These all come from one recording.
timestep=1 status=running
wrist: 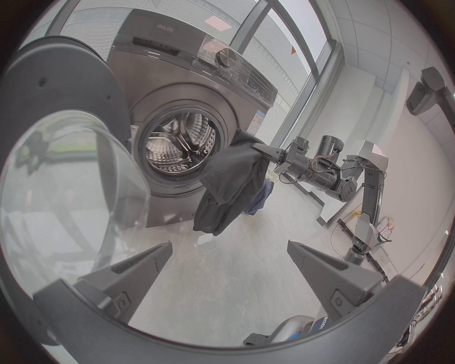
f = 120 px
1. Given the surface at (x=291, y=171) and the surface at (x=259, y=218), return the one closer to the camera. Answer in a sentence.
The nearer one is the surface at (x=291, y=171).
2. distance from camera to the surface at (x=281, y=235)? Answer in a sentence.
It's 100.7 cm away.
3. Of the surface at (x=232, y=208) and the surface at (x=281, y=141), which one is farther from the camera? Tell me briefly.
Farther: the surface at (x=281, y=141)
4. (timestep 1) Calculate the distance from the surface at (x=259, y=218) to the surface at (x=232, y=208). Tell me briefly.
Approximately 81.9 cm.
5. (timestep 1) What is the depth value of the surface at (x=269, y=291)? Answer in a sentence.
It's 54.6 cm away.
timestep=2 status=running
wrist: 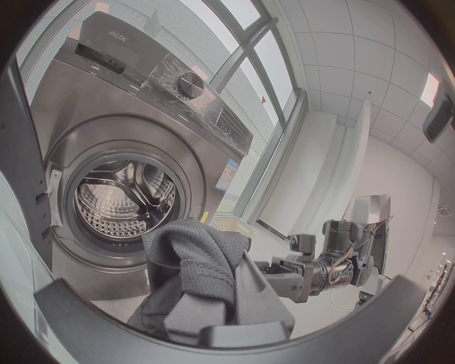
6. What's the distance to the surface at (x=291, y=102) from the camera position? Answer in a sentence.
The depth is 197.9 cm.
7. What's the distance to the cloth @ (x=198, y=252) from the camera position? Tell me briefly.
Estimated at 6.2 cm.
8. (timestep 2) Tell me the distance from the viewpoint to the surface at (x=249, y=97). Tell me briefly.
131.2 cm, roughly.
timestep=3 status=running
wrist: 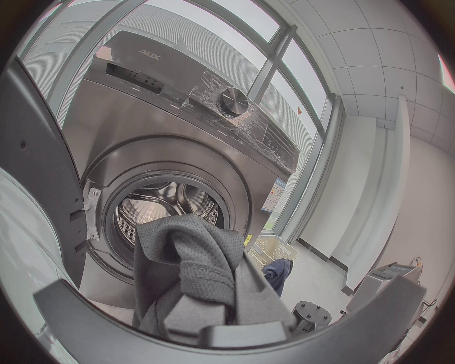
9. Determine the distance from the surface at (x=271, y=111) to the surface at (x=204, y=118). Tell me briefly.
Close to 125.0 cm.
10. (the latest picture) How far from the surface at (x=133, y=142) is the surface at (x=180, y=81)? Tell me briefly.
Around 13.7 cm, point to point.
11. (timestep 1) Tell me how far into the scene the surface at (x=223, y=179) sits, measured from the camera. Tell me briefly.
About 27.3 cm from the camera.
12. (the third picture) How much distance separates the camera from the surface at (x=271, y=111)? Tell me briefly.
Looks like 115.5 cm.
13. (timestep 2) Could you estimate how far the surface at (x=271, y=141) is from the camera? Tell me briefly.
211.6 cm, roughly.
